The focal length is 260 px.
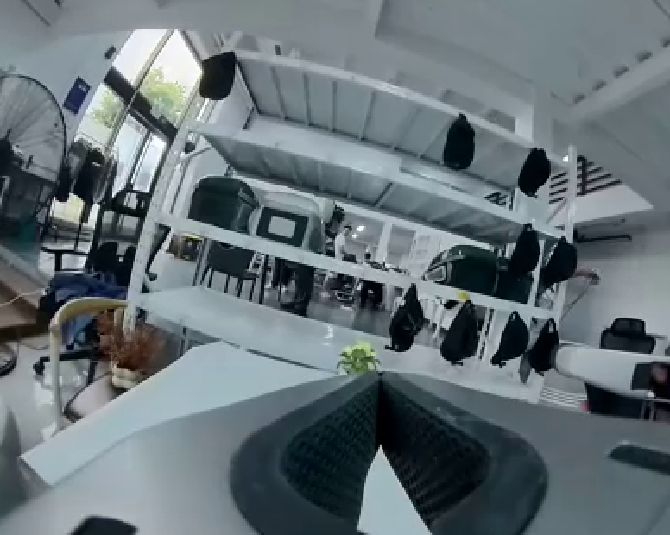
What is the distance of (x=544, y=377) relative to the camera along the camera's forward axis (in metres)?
1.028

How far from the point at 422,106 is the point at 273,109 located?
962mm

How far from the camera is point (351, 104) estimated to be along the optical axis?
123.9cm

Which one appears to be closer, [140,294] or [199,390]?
[199,390]

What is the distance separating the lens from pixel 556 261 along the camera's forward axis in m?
0.975

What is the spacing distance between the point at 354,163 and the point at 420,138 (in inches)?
25.06

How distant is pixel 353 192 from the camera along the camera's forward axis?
1457 mm

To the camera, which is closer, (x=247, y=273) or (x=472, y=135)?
(x=472, y=135)

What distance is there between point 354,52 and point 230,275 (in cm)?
212.0

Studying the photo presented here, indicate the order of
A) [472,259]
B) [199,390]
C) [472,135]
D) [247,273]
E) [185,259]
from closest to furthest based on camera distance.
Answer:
[199,390] < [472,135] < [472,259] < [247,273] < [185,259]

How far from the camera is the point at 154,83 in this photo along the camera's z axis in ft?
12.375

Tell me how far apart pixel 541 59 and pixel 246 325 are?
2.655 m

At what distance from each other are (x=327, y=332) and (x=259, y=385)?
2.486 feet

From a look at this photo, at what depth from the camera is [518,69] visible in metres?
1.427

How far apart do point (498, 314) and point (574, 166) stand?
1047 millimetres

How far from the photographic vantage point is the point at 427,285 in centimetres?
100.1

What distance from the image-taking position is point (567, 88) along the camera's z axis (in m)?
1.346

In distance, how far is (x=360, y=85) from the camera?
1.022 m

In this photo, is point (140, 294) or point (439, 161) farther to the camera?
point (439, 161)

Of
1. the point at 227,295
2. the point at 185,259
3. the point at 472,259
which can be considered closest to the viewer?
the point at 472,259

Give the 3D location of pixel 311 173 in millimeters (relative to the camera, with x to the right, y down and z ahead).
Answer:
(-129, -489, 1310)

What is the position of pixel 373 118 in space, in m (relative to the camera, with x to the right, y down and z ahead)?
(0.203, -0.844, 1.317)

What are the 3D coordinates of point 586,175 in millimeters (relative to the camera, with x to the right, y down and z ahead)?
(4264, -1543, 3063)
